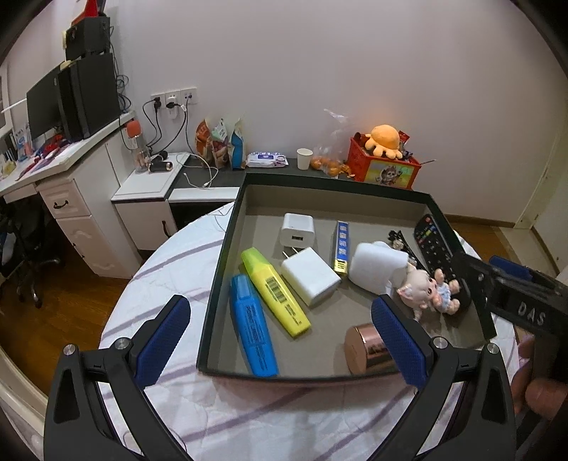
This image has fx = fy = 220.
(1) I'd like to know which is nearer the camera: the blue highlighter at pixel (x=254, y=330) or the spot at (x=224, y=118).
Solution: The blue highlighter at pixel (x=254, y=330), it seems.
(2) Estimate the distance between the camera and the blue strip at pixel (x=342, y=246).
Solution: That's 24.2 centimetres.
(3) camera to the doll at pixel (x=428, y=293) distance pls
Solution: Estimated at 18.0 centimetres.
(4) So how far is the black remote at pixel (x=435, y=245) from the copper cylinder at pixel (x=367, y=351)?
Solution: roughly 19.4 centimetres
(5) Would you say the black remote at pixel (x=435, y=245) is behind the white block at pixel (x=376, y=266), depth-wise, from the camera's view? (Y/N)
Solution: Y
